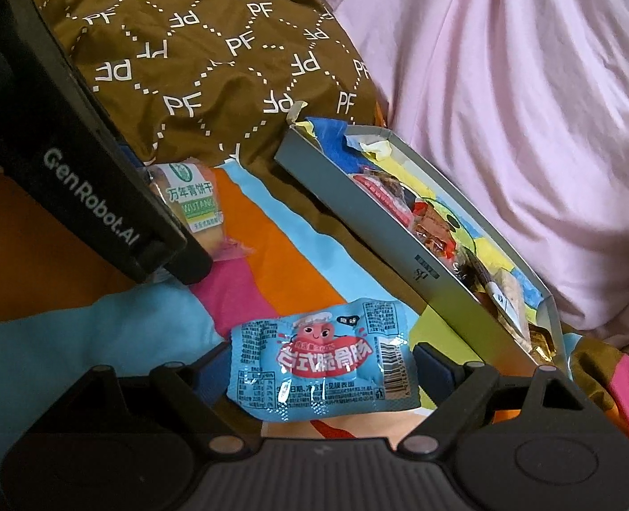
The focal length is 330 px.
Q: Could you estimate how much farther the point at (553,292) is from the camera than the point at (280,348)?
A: 266 millimetres
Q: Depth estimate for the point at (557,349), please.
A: 285 millimetres
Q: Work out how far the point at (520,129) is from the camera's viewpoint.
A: 419 millimetres
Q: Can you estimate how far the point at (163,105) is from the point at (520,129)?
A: 488 millimetres
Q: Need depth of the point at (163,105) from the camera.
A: 211 millimetres
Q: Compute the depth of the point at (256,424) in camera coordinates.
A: 127 millimetres
